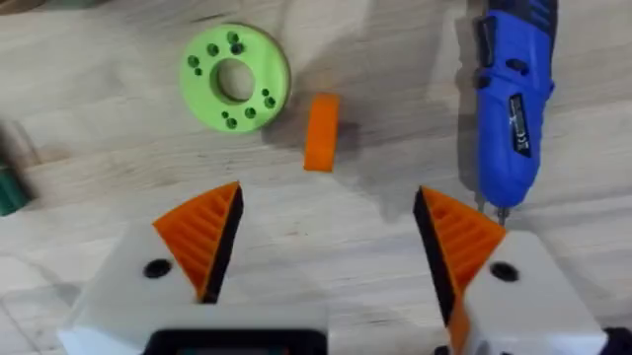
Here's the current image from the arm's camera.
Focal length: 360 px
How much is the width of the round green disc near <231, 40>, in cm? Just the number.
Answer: 9.0
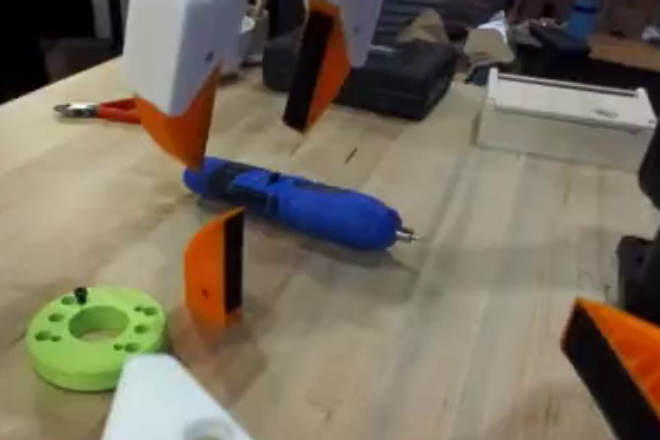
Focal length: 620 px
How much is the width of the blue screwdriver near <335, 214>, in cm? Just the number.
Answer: 4.3
